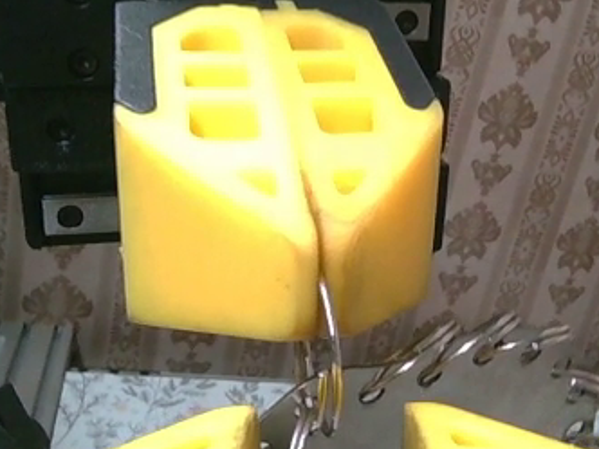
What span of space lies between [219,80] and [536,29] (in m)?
0.652

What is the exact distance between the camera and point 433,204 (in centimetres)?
10.8

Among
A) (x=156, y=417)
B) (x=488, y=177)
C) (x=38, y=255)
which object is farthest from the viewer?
(x=488, y=177)

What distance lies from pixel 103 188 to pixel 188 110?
0.231ft

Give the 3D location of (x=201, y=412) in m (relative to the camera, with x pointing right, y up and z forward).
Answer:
(-0.089, -0.170, 0.660)

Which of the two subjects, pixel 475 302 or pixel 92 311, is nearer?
pixel 92 311

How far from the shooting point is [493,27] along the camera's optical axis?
0.679 m

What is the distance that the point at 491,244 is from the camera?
78.6cm

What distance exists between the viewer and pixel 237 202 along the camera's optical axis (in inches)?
3.49

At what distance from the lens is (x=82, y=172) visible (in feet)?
0.526

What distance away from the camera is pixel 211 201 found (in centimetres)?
9.1

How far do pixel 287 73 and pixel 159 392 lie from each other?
602 millimetres

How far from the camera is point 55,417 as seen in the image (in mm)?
616

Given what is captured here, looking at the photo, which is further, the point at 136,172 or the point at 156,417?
the point at 156,417

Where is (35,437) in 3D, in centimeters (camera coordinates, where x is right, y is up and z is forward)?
(-14.8, -11.9, 40.9)

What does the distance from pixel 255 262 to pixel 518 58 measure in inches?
26.50

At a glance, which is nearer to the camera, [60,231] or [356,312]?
[356,312]

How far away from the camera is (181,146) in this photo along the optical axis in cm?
9.5

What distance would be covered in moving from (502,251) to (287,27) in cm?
71.1

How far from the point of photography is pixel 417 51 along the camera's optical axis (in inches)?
6.65

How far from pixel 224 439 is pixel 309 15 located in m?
0.079

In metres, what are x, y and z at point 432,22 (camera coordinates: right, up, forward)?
(0.032, 0.049, 0.168)

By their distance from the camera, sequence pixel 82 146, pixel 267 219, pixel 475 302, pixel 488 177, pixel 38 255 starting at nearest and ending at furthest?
pixel 267 219 < pixel 82 146 < pixel 38 255 < pixel 488 177 < pixel 475 302
